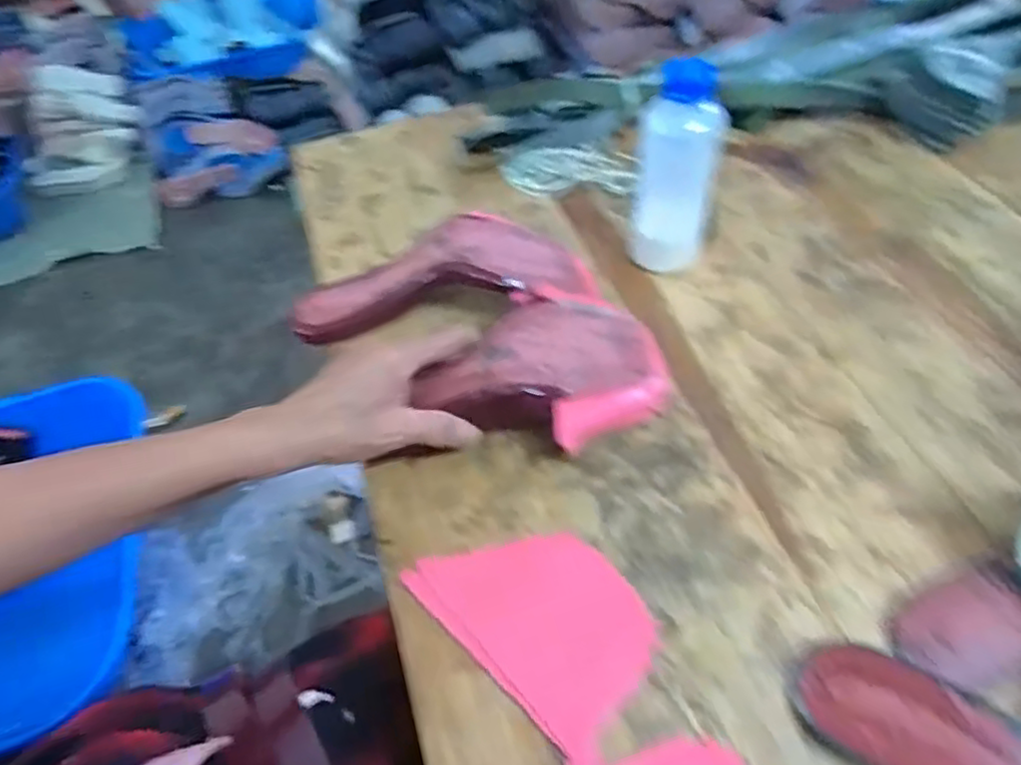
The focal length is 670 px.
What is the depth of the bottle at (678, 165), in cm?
53.3
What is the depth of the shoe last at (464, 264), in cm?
55.3
